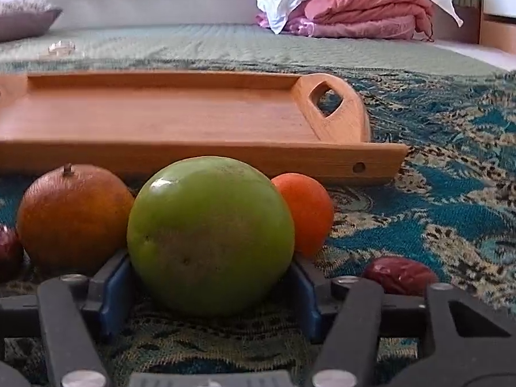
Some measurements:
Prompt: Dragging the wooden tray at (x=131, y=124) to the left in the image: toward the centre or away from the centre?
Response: away from the centre

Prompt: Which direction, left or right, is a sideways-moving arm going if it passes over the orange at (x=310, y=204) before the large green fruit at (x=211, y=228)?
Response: left

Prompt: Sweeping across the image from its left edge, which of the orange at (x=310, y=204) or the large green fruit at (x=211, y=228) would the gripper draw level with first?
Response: the large green fruit

